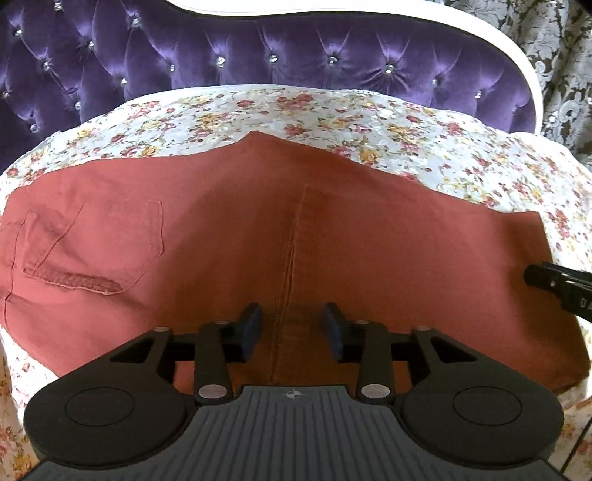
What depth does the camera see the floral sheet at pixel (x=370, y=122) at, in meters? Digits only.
0.325
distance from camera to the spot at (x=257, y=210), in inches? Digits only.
7.9
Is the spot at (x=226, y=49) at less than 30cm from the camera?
no
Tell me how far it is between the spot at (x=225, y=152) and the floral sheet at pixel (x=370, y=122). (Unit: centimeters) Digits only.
19.8
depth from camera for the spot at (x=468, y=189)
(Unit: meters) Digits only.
0.252
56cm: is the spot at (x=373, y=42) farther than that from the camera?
no
